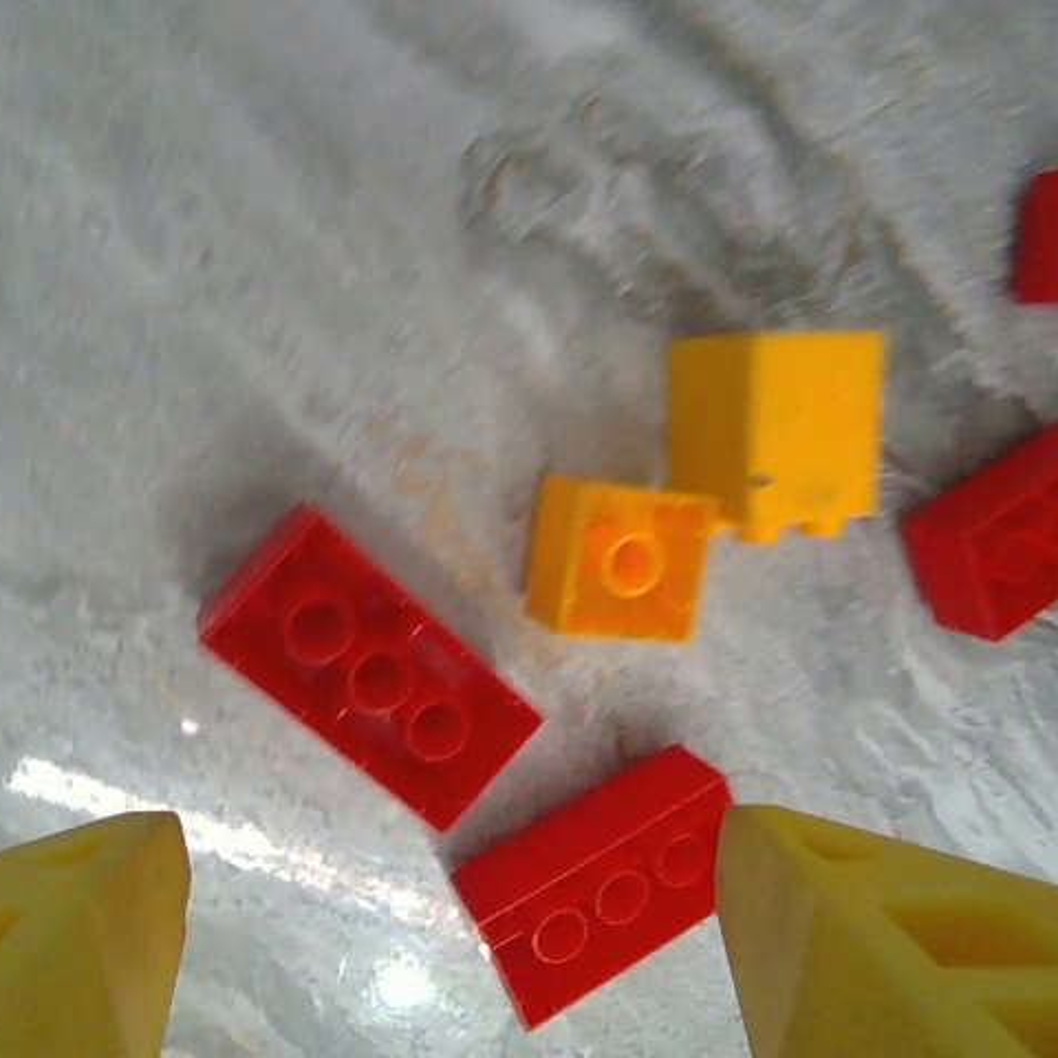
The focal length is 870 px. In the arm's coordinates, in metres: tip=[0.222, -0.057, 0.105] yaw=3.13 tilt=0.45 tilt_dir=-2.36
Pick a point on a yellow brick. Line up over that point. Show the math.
Yellow brick: pixel (774, 413)
Going straight down, the gripper lands at: (322, 671)
Error right in the image: about 0.089 m
Error up in the image: about 0.047 m
Image right, in the arm's axes = (cos(yaw), sin(yaw)) = (cos(3.13), sin(3.13)) = (-1.000, 0.012)
Image up, in the arm's axes = (-sin(yaw), cos(yaw)) = (-0.012, -1.000)
Move = error right * image right + error up * image up = 0.089 * (-1.000, 0.012) + 0.047 * (-0.012, -1.000) = (-0.090, -0.046) m
New position = tip + move = (0.222, -0.057) + (-0.090, -0.046) = (0.132, -0.103) m
Distance to move = sqrt((-0.090)^2 + (-0.046)^2) = 0.101 m
Lined up before moving (within 0.02 m)? 0.101 >= 0.02, so no
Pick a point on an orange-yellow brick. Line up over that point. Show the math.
Orange-yellow brick: pixel (618, 549)
Going straight down, the gripper lands at: (322, 671)
Error right in the image: about 0.063 m
Error up in the image: about 0.020 m
Image right, in the arm's axes = (cos(yaw), sin(yaw)) = (cos(3.13), sin(3.13)) = (-1.000, 0.012)
Image up, in the arm's axes = (-sin(yaw), cos(yaw)) = (-0.012, -1.000)
Move = error right * image right + error up * image up = 0.063 * (-1.000, 0.012) + 0.020 * (-0.012, -1.000) = (-0.063, -0.019) m
New position = tip + move = (0.222, -0.057) + (-0.063, -0.019) = (0.159, -0.076) m
Distance to move = sqrt((-0.063)^2 + (-0.019)^2) = 0.066 m
Lined up before moving (within 0.02 m)? 0.066 >= 0.02, so no
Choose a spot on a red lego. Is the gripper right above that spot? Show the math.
Red lego: pixel (574, 898)
Going straight down, the gripper lands at: (322, 671)
Error right in the image: about 0.055 m
Error up in the image: about -0.056 m
Image right, in the arm's axes = (cos(yaw), sin(yaw)) = (cos(3.13), sin(3.13)) = (-1.000, 0.012)
Image up, in the arm's axes = (-sin(yaw), cos(yaw)) = (-0.012, -1.000)
Move = error right * image right + error up * image up = 0.055 * (-1.000, 0.012) + (-0.056) * (-0.012, -1.000) = (-0.054, 0.057) m
New position = tip + move = (0.222, -0.057) + (-0.054, 0.057) = (0.168, 0.000) m
Distance to move = sqrt((-0.054)^2 + 0.057^2) = 0.079 m
Lined up (within 0.02 m)? 0.079 >= 0.02, so no
